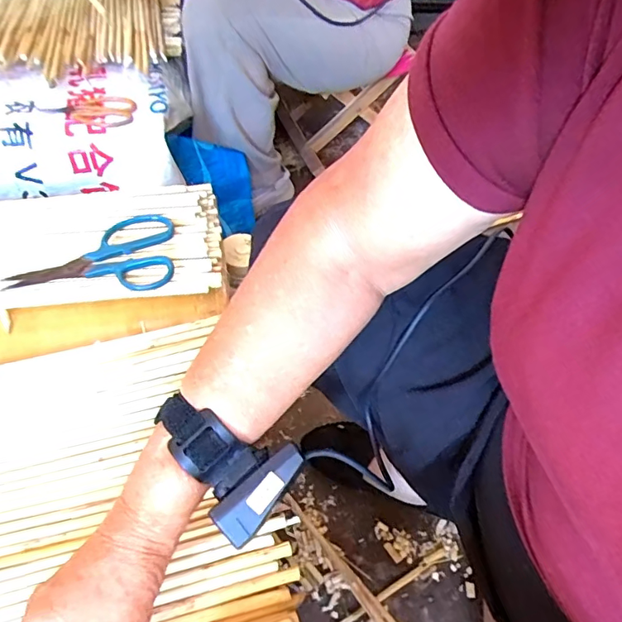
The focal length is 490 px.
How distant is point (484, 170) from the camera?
226 mm

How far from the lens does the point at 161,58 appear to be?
71.1 centimetres

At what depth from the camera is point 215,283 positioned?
0.542 metres

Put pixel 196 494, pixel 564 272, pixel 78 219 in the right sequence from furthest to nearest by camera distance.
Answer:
pixel 78 219, pixel 196 494, pixel 564 272

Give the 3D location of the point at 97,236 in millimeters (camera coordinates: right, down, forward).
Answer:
(-245, -85, 562)

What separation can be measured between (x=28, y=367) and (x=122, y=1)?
653 mm

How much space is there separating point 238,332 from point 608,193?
20.7cm

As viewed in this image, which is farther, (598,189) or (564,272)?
(564,272)

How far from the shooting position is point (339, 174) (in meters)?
0.295

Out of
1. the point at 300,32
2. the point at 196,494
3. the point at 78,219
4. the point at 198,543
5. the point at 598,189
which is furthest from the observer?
the point at 300,32

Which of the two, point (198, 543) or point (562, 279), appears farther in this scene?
point (198, 543)

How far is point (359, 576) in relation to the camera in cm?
59.0

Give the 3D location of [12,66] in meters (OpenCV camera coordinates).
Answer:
(-0.398, -0.326, 0.655)

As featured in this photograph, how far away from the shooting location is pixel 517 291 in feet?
0.800

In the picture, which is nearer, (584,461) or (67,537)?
(584,461)

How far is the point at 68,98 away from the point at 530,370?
66.5 cm

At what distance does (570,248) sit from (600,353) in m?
0.045

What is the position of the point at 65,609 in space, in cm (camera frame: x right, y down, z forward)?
(-13.2, 16.0, 26.4)

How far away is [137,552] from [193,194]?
1.336 feet

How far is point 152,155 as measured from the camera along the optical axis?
67.2cm

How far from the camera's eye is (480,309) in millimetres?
381

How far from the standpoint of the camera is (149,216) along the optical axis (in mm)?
563

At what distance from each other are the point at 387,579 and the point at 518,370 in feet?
1.517
